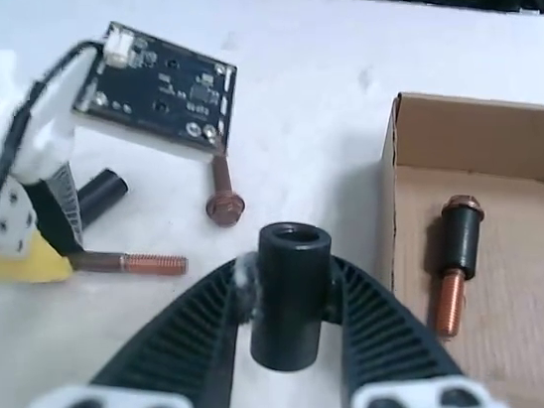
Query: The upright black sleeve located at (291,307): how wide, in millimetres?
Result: 20 millimetres
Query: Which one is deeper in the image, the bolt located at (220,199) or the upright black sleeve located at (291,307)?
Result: the bolt
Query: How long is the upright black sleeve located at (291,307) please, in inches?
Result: 1.6 inches
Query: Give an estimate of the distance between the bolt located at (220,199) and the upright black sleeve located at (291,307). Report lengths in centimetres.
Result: 13.0 centimetres
